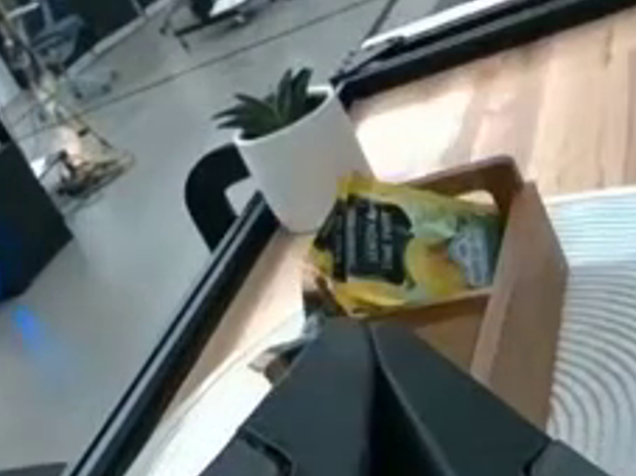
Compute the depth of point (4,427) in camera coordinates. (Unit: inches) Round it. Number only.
96

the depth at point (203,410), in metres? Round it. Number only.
0.48

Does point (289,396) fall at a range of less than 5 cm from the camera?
nope

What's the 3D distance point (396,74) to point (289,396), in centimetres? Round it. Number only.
74

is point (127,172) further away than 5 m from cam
nope

